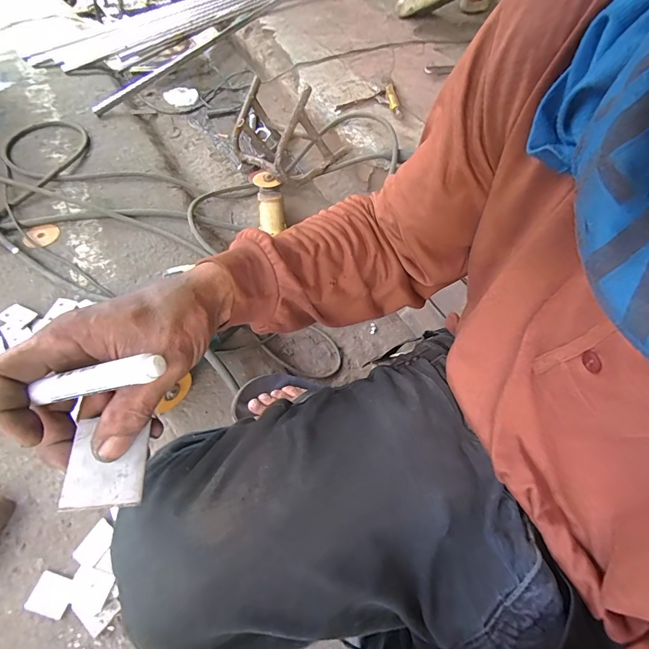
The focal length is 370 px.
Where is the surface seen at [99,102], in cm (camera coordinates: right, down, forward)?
(-71.7, -70.6, 116.5)

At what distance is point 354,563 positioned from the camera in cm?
24.6

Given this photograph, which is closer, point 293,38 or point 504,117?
point 504,117

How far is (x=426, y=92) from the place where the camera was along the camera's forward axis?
106.1 centimetres

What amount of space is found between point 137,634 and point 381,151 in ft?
3.20

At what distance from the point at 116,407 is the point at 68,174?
1023 millimetres

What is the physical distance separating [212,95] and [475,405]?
58.45 inches

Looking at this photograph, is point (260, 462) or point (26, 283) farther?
point (26, 283)

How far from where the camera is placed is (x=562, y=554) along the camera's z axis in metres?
0.27

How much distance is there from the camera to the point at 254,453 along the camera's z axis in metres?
0.25

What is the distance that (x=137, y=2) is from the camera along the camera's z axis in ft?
5.65

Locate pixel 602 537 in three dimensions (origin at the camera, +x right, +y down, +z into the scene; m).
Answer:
(0.196, 0.151, 0.259)

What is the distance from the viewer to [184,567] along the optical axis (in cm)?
19.9

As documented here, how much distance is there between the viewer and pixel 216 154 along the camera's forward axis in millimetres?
1148

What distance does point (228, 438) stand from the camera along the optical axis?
259mm

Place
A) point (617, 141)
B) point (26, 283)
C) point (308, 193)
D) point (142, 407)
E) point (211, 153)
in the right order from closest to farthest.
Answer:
point (617, 141) → point (142, 407) → point (26, 283) → point (308, 193) → point (211, 153)

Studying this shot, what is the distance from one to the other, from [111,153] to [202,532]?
1.14 m

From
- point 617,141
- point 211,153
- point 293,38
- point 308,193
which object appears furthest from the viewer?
point 293,38

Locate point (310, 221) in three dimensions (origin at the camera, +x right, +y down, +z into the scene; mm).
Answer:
(-12, -93, 333)

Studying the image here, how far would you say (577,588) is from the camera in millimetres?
271

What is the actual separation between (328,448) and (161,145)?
1.19 metres

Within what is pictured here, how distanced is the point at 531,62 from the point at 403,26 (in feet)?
4.89

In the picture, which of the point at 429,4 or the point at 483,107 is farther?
the point at 429,4
